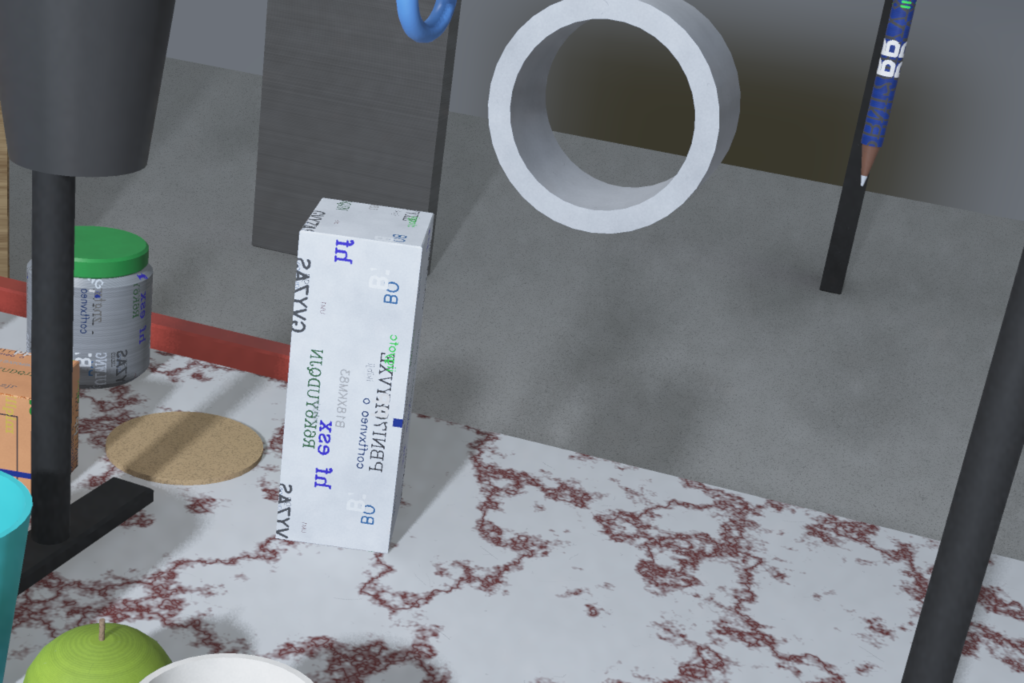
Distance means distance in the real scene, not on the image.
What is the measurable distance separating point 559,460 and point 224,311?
2.07 meters

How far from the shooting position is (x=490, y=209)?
3.98 metres

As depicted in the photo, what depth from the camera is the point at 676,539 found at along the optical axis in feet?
2.89

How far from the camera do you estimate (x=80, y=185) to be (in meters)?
3.67

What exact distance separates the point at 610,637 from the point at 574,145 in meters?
4.32

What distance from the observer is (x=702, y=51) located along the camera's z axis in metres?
0.51

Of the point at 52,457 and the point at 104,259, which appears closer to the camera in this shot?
the point at 52,457

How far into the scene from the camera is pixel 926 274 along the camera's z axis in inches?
155.72

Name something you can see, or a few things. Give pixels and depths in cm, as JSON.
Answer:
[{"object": "coaster", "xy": [184, 448], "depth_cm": 90.1}]

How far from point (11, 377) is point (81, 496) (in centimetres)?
8.7

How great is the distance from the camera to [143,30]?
23.44 inches

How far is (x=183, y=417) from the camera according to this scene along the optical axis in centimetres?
94.5

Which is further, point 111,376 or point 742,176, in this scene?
point 742,176

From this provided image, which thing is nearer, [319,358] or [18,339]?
[319,358]

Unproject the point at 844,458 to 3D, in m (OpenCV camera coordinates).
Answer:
(0.654, 0.231, 2.627)

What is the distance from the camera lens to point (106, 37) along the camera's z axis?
58.5cm

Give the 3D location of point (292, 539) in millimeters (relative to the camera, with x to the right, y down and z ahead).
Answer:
(-134, 121, 814)

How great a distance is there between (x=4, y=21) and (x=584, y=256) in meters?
3.12
